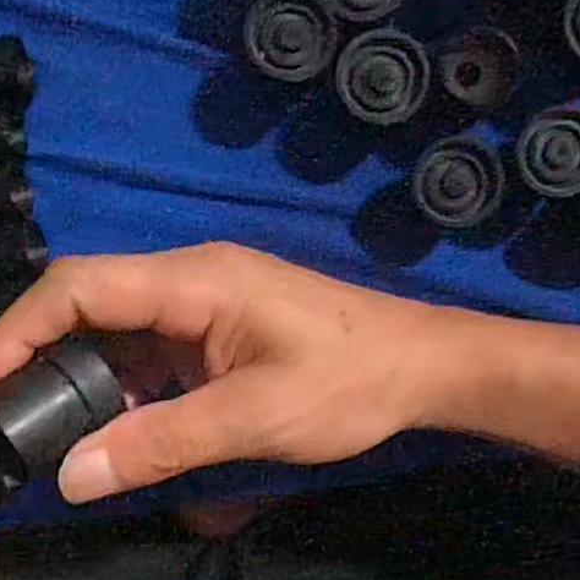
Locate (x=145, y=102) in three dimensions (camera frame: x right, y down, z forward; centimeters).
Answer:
(-6.5, -8.3, 30.5)

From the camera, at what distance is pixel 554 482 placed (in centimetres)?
40.8

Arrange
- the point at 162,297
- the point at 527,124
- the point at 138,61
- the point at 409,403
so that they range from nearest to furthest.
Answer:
the point at 162,297
the point at 409,403
the point at 527,124
the point at 138,61

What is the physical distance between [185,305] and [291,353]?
34 millimetres

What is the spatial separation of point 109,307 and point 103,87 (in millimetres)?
145

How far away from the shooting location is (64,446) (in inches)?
7.70

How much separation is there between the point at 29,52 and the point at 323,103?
129mm

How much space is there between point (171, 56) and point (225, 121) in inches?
1.41

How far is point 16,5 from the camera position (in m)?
0.29

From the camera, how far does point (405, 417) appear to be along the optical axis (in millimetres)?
221

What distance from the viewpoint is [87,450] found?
19.4cm

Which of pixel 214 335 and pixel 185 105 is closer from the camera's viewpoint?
pixel 214 335

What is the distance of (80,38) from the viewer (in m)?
0.30

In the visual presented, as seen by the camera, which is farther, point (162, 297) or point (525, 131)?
point (525, 131)

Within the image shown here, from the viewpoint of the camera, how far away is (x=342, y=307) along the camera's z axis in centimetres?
21.4

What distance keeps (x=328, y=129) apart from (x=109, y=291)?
146 millimetres

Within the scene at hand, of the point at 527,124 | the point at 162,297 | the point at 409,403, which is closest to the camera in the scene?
the point at 162,297

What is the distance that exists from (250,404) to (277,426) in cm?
1.0

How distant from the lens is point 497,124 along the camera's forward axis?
27.3 cm

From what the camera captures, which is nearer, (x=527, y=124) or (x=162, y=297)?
(x=162, y=297)

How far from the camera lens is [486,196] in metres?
0.27

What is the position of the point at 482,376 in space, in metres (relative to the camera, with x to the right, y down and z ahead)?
(0.066, 0.029, 0.231)

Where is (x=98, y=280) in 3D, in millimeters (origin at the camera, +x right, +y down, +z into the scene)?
(-55, -3, 195)
